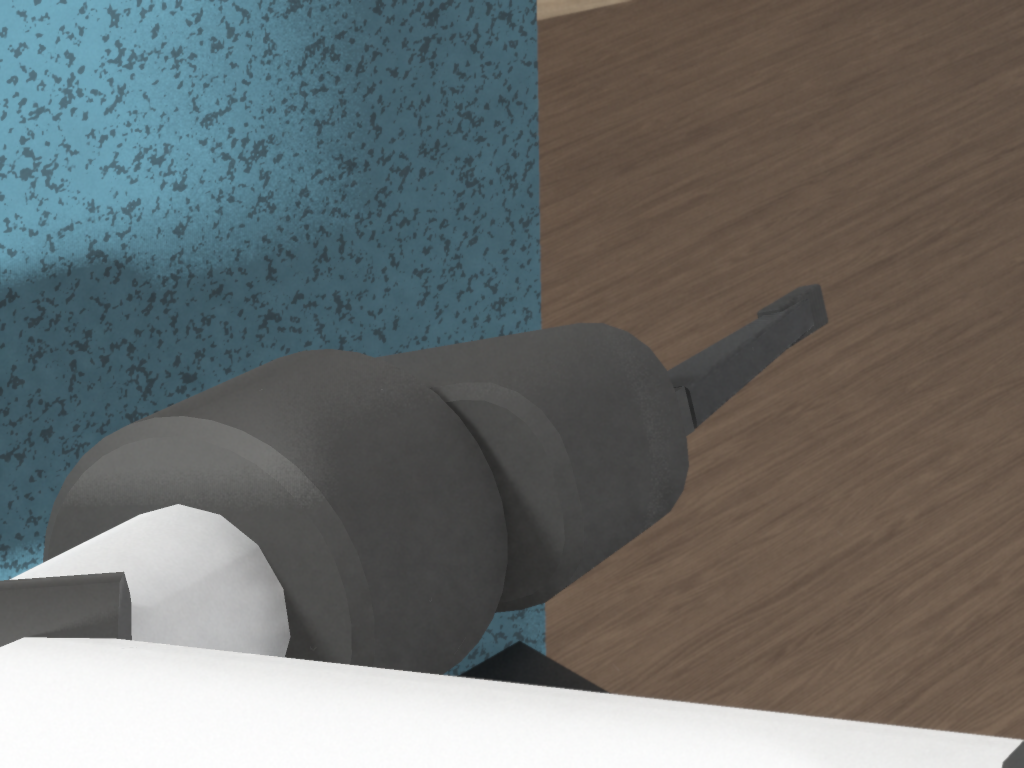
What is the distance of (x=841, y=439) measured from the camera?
2.728 metres

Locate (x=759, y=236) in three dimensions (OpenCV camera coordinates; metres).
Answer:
(0.292, -0.174, 3.137)

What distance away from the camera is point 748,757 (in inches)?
12.30

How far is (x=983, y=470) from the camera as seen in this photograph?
267.0 centimetres

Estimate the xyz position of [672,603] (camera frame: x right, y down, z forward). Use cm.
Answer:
(15.0, 20.5, 247.5)

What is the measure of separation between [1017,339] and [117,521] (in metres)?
2.502

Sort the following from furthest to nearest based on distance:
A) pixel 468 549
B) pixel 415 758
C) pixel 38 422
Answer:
pixel 38 422
pixel 468 549
pixel 415 758

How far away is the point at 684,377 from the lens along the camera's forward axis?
22.69 inches

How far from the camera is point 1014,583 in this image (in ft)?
8.181

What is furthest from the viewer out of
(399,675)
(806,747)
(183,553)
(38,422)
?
(38,422)

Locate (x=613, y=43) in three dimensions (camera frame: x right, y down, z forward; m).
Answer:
(0.140, -0.470, 3.663)

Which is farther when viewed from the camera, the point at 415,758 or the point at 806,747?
the point at 415,758

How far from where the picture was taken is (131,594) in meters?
0.442

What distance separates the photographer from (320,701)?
1.170 ft

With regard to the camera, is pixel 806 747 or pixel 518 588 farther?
pixel 518 588

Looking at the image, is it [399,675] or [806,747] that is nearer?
[806,747]

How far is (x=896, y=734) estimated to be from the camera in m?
0.310

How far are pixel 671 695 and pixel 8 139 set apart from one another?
1.749 metres

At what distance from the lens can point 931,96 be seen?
3.486 meters

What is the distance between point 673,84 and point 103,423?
9.428ft

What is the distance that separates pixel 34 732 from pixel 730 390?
24.4cm

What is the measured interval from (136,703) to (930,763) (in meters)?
0.125

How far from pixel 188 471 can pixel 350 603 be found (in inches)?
1.51
